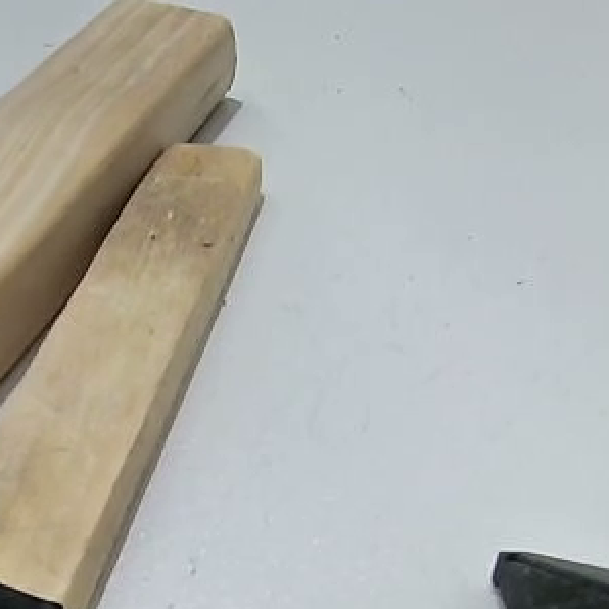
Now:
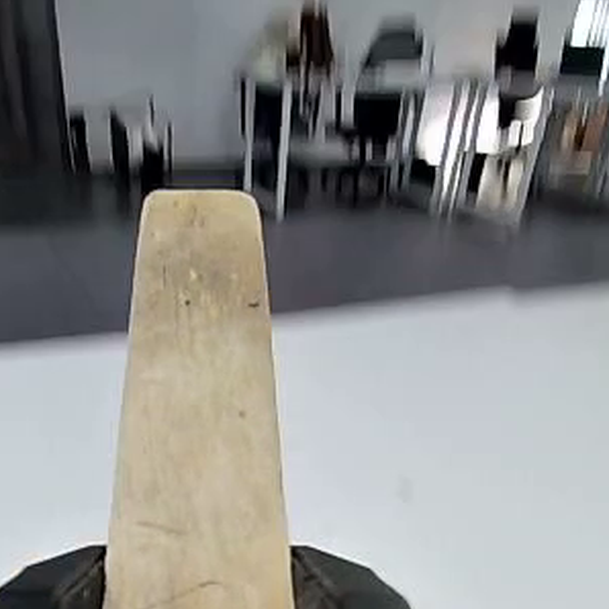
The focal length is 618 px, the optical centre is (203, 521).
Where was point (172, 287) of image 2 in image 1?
moved
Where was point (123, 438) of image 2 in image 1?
moved
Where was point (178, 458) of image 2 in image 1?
moved
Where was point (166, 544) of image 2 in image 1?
moved
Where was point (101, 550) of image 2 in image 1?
on the gripper
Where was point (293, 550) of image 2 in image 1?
on the gripper
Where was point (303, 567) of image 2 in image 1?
on the gripper
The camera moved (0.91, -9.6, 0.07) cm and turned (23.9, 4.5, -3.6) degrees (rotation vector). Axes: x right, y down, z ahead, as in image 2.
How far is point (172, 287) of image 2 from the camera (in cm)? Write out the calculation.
Match in image 1: it moved, so can't triangulate
Depth by eye: about 13.3 cm
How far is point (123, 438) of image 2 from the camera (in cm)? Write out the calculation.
Match in image 1: it moved, so can't triangulate
Depth by eye: about 10.8 cm
